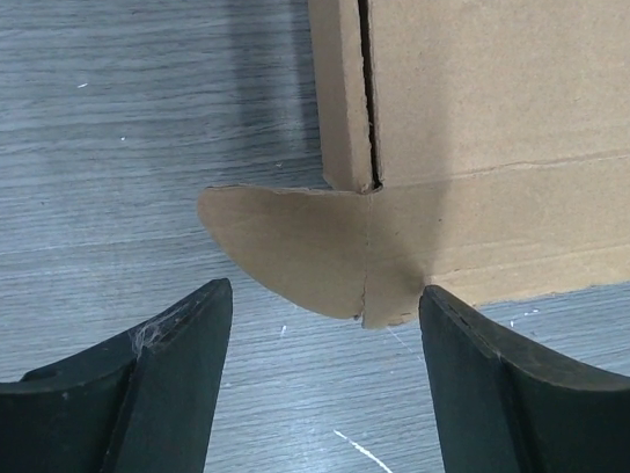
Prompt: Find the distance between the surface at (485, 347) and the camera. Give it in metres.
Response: Roughly 0.090 m.

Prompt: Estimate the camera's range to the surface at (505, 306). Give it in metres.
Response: Roughly 0.216 m.

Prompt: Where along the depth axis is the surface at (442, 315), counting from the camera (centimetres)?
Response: Roughly 11.8 cm.

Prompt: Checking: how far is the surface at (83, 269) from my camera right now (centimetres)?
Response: Roughly 18.0 cm.

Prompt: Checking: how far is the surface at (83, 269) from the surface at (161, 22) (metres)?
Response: Roughly 0.098 m.

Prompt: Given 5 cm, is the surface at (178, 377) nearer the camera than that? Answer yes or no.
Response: No.

